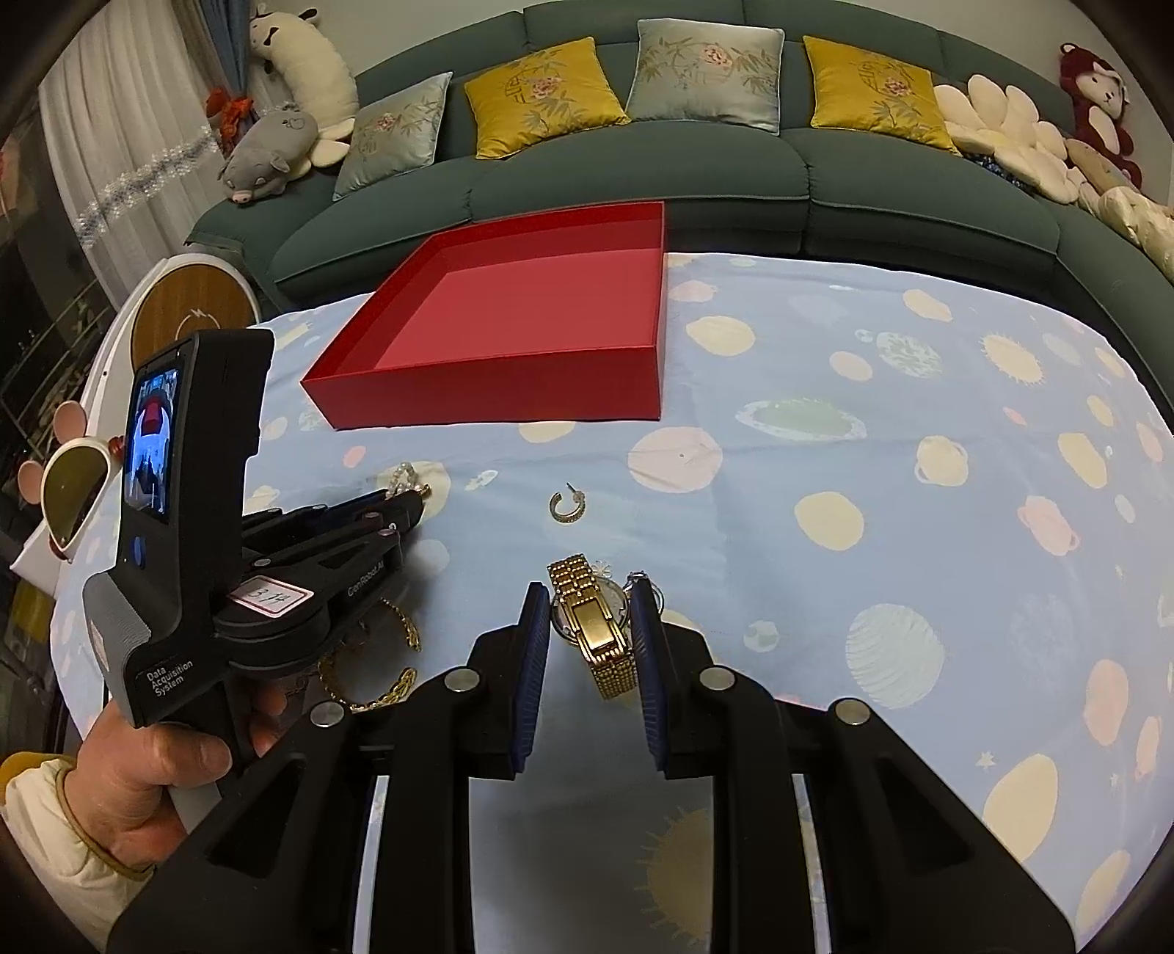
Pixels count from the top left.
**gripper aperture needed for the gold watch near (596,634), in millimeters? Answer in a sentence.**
It's about 14 millimeters across.

